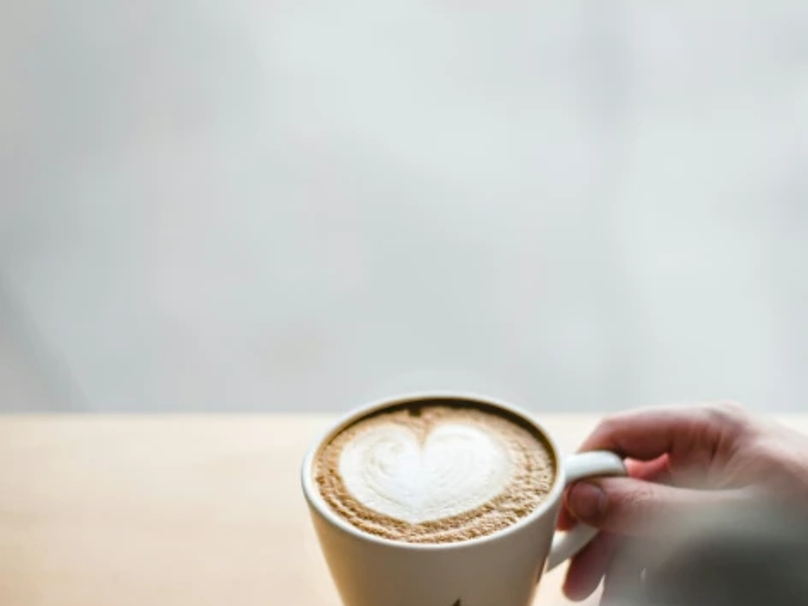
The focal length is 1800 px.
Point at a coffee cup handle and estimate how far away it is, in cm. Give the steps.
Pixel: (572, 476)
Edges: (550, 570), (600, 452)
Size in the image = sqrt((600 - 550)^2 + (570 - 452)^2) = 128 px
True size: about 4.5 cm
Depth = focal length * true size / size in the image = 1800 * 4.5 / 128 = 63.3 cm
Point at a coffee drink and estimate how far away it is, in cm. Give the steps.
Pixel: (435, 471)
Edges: (314, 476), (555, 466)
Size in the image = sqrt((555 - 314)^2 + (476 - 466)^2) = 241 px
True size: about 8.4 cm
Depth = focal length * true size / size in the image = 1800 * 8.4 / 241 = 62.7 cm
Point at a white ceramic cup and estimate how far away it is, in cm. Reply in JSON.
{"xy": [449, 577], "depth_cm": 58.9}
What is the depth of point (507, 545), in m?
0.590
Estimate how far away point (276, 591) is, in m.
0.677
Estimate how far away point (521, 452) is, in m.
0.641
